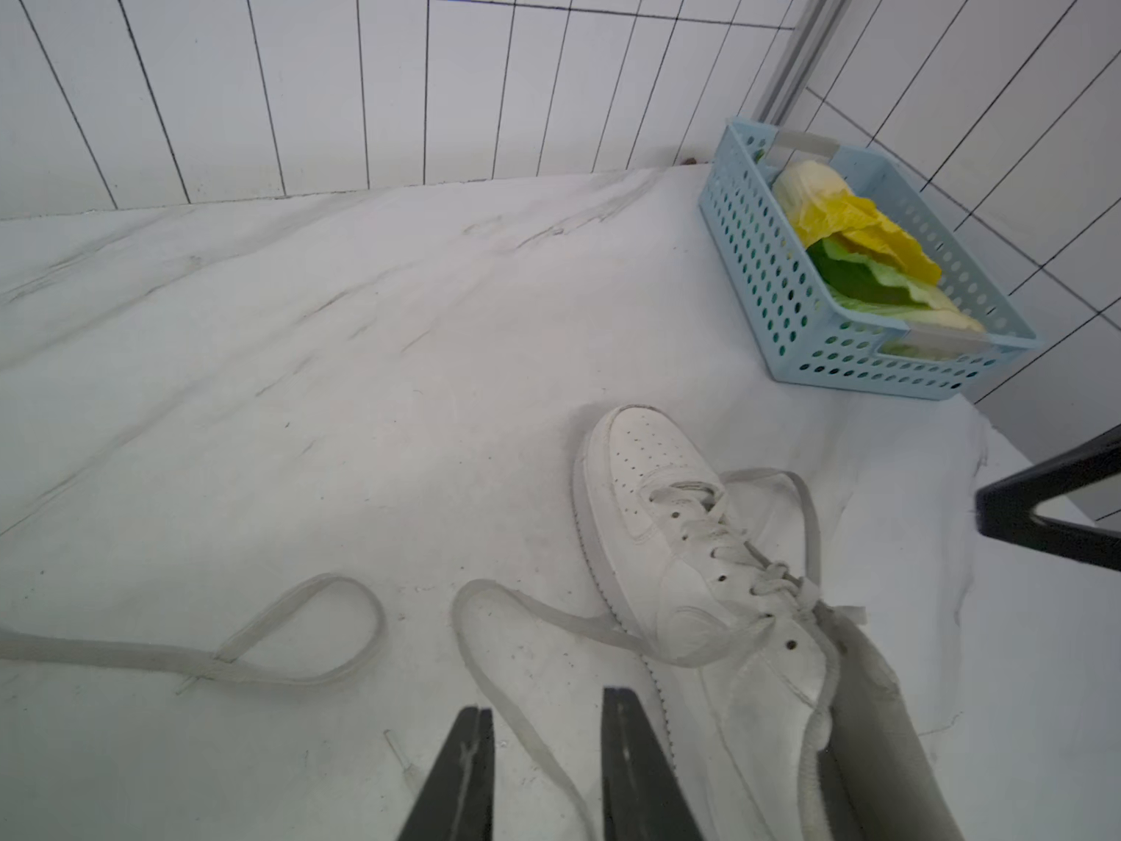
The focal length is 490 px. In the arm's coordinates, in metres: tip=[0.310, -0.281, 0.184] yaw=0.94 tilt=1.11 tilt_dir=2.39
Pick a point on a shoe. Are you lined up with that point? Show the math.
Shoe: at (786, 718)
Going straight down, the gripper lands at: (435, 782)
Error right in the image ≈ 0.116 m
Error up in the image ≈ 0.016 m
Image right, in the arm's axes = (cos(yaw), sin(yaw)) = (cos(0.94), sin(0.94)) = (0.590, 0.808)
Image up, in the arm's axes = (-sin(yaw), cos(yaw)) = (-0.808, 0.590)
Move = error right · image right + error up · image up = 0.116 · (0.590, 0.808) + 0.016 · (-0.808, 0.590) = (0.056, 0.103) m
Goal = tip + move = (0.310, -0.281) + (0.056, 0.103) = (0.366, -0.178) m
Distance to move = √(0.056² + 0.103²) = 0.117 m
Lined up (within 0.02 m)? 0.117 ≥ 0.02, so no
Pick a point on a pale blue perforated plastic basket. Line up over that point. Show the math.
Pale blue perforated plastic basket: at (820, 341)
Going straight down, the gripper lands at: (435, 782)
Error right in the image ≈ 0.259 m
Error up in the image ≈ 0.266 m
Image right, in the arm's axes = (cos(yaw), sin(yaw)) = (cos(0.94), sin(0.94)) = (0.590, 0.808)
Image up, in the arm's axes = (-sin(yaw), cos(yaw)) = (-0.808, 0.590)
Move = error right · image right + error up · image up = 0.259 · (0.590, 0.808) + 0.266 · (-0.808, 0.590) = (-0.062, 0.366) m
Goal = tip + move = (0.310, -0.281) + (-0.062, 0.366) = (0.248, 0.085) m
Distance to move = √((-0.062)² + 0.366²) = 0.371 m
Lined up before moving (within 0.02 m)? 0.371 ≥ 0.02, so no
